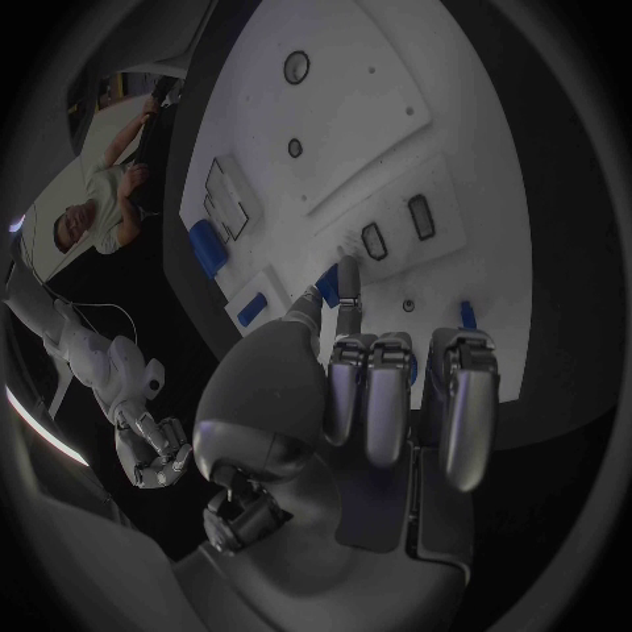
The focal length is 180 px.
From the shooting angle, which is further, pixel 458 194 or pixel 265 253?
pixel 265 253

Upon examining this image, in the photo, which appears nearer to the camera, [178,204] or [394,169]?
[394,169]

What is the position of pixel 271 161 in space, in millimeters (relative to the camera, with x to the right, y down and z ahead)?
(-40, -107, 128)

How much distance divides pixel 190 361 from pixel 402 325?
1.457 m

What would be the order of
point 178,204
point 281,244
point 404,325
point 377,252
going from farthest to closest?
point 178,204
point 281,244
point 404,325
point 377,252

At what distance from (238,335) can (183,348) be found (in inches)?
44.19

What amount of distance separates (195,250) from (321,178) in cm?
22.0

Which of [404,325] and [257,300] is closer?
[404,325]

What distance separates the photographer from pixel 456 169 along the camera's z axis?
0.078 m

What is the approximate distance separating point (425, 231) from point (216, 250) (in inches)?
9.49

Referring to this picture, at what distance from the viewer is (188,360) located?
3.694ft

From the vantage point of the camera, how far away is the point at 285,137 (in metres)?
0.112

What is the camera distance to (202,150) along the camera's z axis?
0.161 m

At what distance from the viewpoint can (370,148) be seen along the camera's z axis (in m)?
0.092

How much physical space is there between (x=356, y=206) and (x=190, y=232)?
0.222m

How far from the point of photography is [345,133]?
0.094 metres

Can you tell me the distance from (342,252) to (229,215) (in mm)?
127

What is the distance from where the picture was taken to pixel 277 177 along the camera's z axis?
0.458 ft

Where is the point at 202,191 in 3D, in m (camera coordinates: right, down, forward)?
(-0.163, -0.140, 0.195)

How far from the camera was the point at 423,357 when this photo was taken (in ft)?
0.534

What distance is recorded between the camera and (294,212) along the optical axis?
0.153 metres

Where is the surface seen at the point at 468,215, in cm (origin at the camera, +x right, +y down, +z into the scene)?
(9.9, -5.4, 8.7)

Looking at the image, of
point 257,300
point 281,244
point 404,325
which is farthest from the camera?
point 257,300
